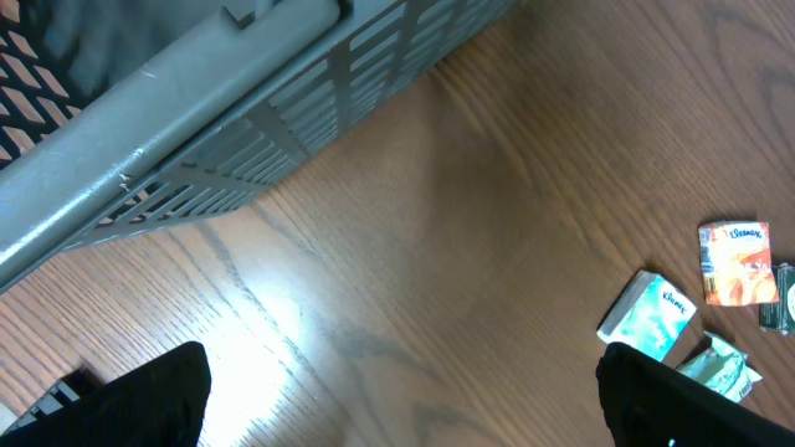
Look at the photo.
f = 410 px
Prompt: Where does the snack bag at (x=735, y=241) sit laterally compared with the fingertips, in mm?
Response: Something like 298 millimetres right.

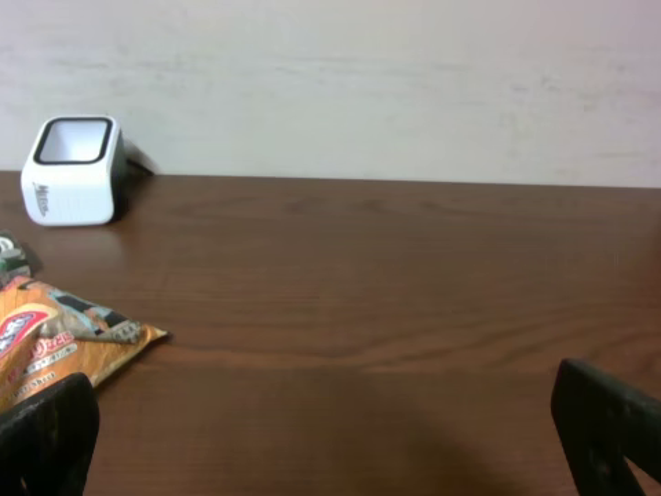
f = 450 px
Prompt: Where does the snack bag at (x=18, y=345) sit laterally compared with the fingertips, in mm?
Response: Something like 181 millimetres left.

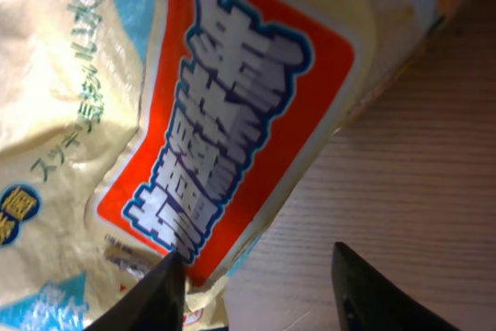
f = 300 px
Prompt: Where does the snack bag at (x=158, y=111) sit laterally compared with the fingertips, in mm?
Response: Something like 28 millimetres left.

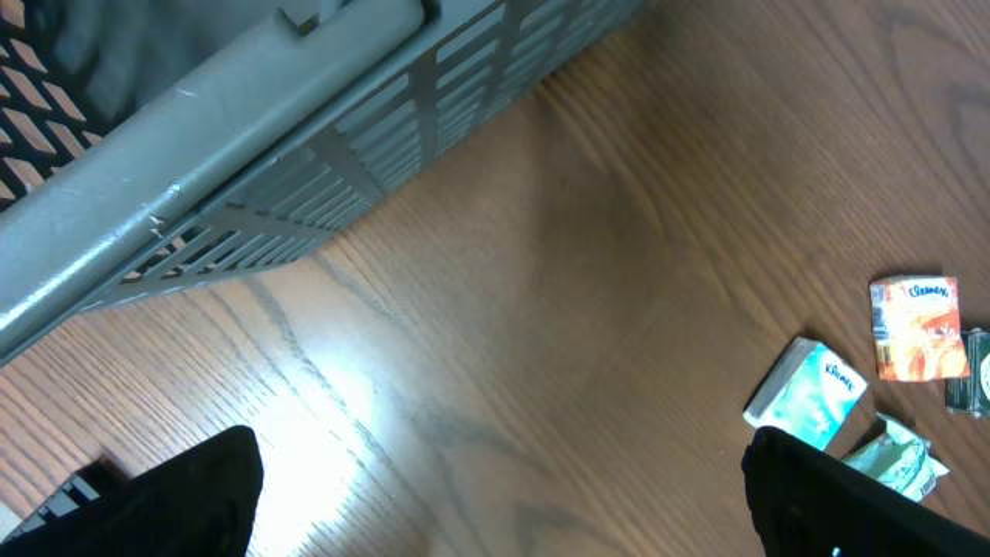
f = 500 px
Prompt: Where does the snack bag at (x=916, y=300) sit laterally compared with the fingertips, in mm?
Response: Something like 298 millimetres right.

